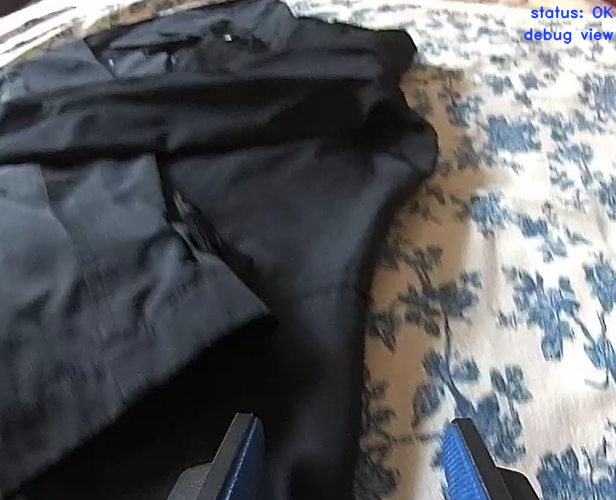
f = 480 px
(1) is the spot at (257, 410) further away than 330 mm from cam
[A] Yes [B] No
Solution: B
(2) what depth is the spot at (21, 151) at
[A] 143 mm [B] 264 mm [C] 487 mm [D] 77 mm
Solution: B
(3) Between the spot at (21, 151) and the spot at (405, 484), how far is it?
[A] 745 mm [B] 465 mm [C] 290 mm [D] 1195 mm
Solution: C
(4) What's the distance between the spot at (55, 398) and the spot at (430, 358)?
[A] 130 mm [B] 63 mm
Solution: A
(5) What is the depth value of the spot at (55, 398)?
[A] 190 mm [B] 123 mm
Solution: B
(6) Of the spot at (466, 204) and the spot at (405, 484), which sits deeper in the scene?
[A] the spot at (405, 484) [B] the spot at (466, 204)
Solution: B
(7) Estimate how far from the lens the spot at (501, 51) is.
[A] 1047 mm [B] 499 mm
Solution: B
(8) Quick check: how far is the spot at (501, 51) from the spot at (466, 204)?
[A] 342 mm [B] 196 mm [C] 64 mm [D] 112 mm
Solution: A
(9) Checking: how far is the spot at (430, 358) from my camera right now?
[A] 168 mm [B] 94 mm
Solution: A
